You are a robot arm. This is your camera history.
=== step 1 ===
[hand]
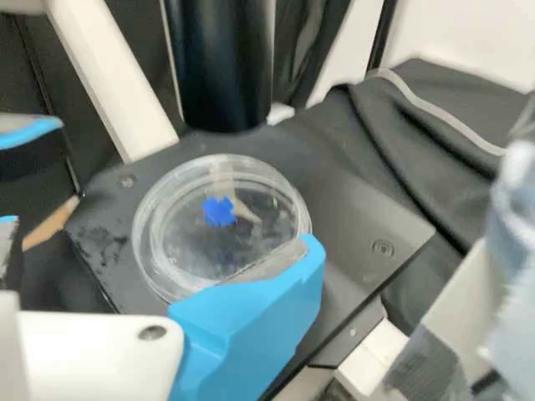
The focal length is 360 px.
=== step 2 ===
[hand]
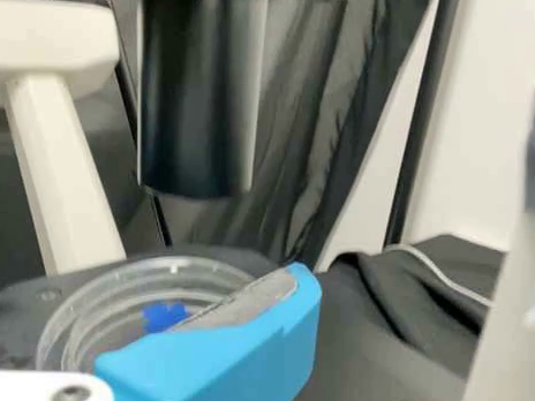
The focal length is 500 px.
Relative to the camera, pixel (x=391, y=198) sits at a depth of 109.8 centimetres.
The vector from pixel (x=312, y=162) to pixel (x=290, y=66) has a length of 25.7 centimetres.
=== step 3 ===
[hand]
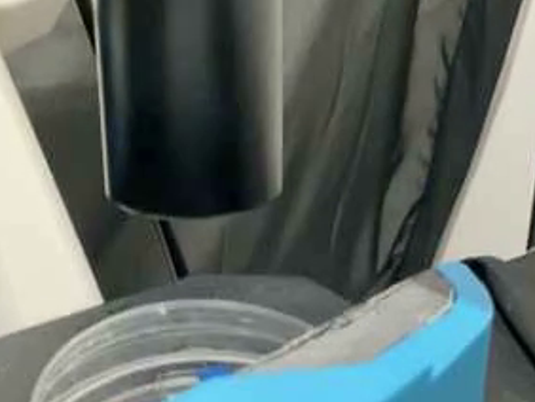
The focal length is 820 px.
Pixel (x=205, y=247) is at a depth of 111.3 centimetres.
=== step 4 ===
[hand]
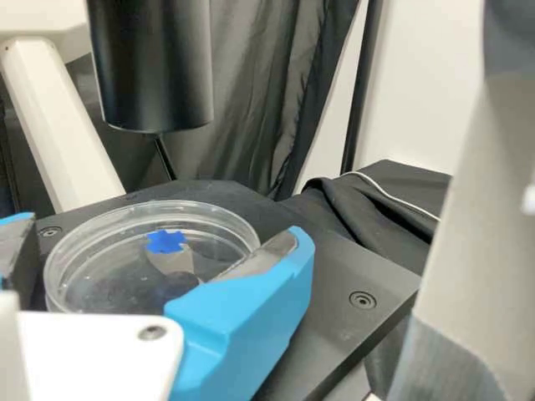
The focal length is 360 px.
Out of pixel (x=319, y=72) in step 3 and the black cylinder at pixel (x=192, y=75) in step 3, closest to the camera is the black cylinder at pixel (x=192, y=75) in step 3.
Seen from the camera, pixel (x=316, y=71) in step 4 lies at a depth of 105.3 centimetres.
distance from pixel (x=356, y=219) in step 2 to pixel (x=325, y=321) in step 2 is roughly 93.9 centimetres
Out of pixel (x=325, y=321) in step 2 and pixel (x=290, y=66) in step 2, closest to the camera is pixel (x=325, y=321) in step 2.
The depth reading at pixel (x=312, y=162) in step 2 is 122.5 centimetres.
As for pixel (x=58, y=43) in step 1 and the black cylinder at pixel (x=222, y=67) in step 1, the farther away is pixel (x=58, y=43) in step 1.
